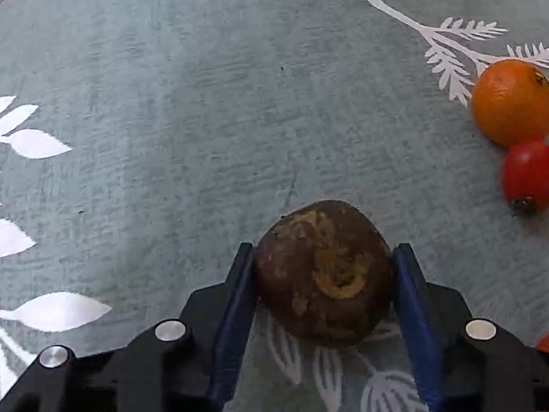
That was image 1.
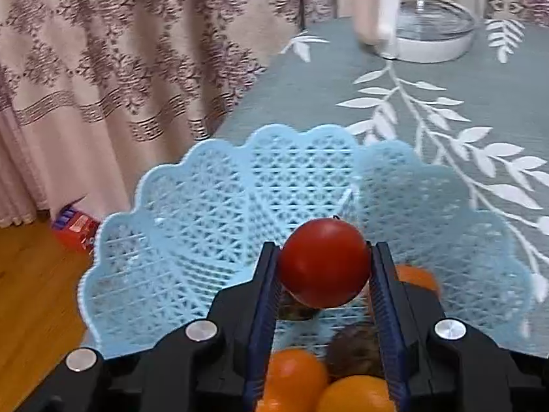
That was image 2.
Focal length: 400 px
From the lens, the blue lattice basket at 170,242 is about 21.4cm away.
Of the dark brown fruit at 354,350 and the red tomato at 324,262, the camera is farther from the dark brown fruit.
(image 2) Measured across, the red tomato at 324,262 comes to 2.6cm.
